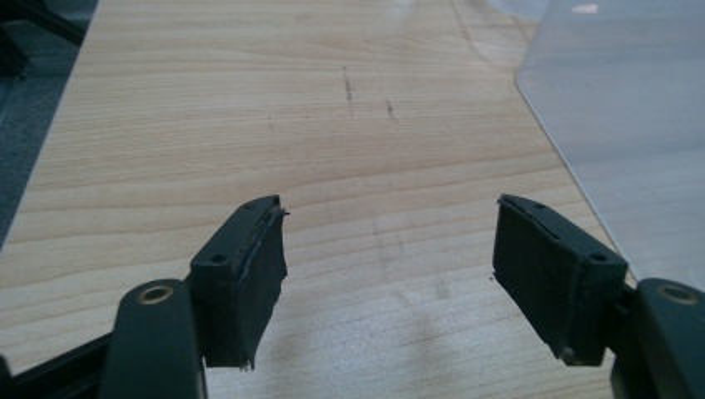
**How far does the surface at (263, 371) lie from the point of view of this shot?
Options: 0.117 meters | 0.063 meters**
0.117 meters

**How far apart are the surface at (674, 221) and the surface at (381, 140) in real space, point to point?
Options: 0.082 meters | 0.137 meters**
0.137 meters

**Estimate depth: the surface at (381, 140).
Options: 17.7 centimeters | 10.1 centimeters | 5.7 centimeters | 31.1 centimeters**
17.7 centimeters

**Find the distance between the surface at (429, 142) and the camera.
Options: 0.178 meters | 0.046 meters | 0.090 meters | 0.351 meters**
0.178 meters

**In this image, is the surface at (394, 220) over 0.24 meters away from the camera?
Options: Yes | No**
No

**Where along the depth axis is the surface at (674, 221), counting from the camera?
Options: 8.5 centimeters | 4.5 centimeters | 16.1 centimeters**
16.1 centimeters

